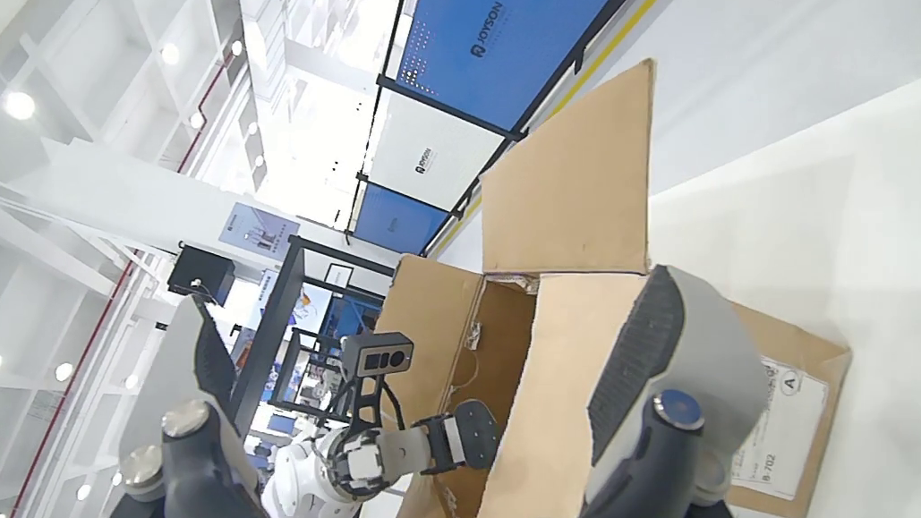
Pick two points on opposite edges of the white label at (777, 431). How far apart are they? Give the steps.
Actual size ≈ 7.5 cm
Edge pixels: (760, 490), (797, 370)
Size in the image = √((797 − 760)² + (490 − 370)²) = 126 px
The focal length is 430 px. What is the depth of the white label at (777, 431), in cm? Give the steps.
Distance = focal length × actual size / size in the image = 430 × 7.5 / 126 = 25.6 cm
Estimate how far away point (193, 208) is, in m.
3.64
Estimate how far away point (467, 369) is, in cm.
51.7
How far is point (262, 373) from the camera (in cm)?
111.7
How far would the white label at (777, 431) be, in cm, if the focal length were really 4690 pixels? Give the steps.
Distance = focal length × actual size / size in the image = 4690 × 7.5 / 126 = 279.2 cm
